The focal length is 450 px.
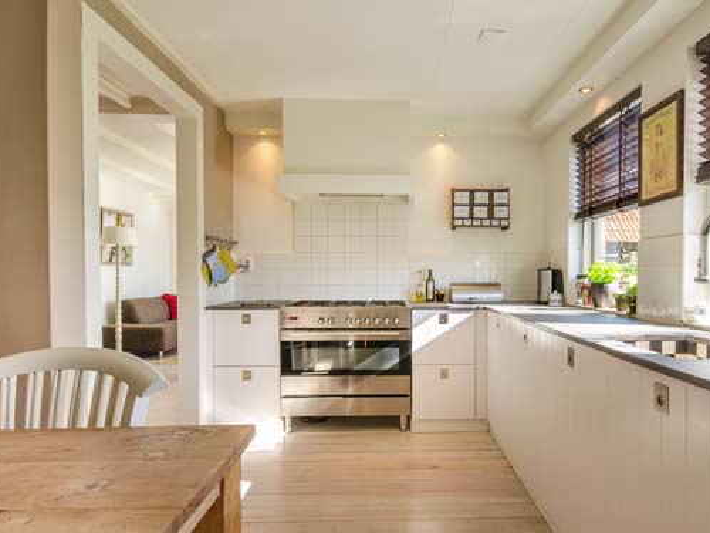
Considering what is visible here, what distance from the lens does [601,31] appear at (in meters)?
2.23

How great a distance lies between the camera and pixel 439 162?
146 inches

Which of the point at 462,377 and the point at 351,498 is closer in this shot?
the point at 351,498

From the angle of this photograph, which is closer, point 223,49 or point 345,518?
point 345,518

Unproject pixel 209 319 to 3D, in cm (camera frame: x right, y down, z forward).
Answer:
(-100, 37, 326)

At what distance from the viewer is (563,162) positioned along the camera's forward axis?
333 centimetres

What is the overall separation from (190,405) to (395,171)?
2.16 metres

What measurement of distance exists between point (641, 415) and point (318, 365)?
2300 mm

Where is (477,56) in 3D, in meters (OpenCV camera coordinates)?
(0.72, -1.22, 2.57)

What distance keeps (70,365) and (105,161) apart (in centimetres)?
529

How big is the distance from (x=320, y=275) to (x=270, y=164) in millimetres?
992

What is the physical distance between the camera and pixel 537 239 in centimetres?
368

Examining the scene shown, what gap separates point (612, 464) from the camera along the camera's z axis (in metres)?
1.38

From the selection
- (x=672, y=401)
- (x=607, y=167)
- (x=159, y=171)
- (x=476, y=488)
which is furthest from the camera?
(x=159, y=171)

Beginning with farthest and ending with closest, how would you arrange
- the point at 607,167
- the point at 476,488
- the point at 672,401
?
1. the point at 607,167
2. the point at 476,488
3. the point at 672,401

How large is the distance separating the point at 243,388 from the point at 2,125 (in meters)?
2.03

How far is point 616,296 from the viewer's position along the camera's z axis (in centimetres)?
247

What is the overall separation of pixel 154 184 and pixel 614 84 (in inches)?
246

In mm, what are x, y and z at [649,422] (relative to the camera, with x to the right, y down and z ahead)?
(816, 432, 1174)

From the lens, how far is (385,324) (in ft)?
10.5

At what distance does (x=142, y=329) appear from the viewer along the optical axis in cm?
574

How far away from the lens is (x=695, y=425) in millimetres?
991

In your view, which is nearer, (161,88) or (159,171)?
(161,88)
